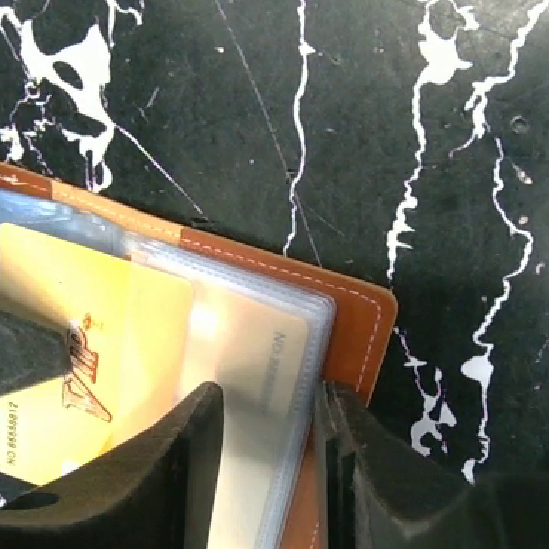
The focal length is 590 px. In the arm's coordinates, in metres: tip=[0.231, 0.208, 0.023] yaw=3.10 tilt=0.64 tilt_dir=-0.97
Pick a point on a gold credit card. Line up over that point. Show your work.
Gold credit card: pixel (106, 350)
Spot straight below the gripper: (267, 391)
Offset right in the picture ≈ -0.045 m
Offset up in the picture ≈ 0.006 m
Picture right, in the arm's axes = (cos(yaw), sin(yaw)) = (cos(3.10), sin(3.10)) = (-0.999, 0.042)
Picture up, in the arm's axes = (-sin(yaw), cos(yaw)) = (-0.042, -0.999)
Move = offset right × picture right + offset up × picture up = -0.045 × (-0.999, 0.042) + 0.006 × (-0.042, -0.999) = (0.045, -0.008) m
Goal = tip + move = (0.231, 0.208) + (0.045, -0.008) = (0.276, 0.200) m
Length of the move = √(0.045² + (-0.008)²) = 0.046 m
Lined up before the move (within 0.02 m)? 0.046 ≥ 0.02, so no
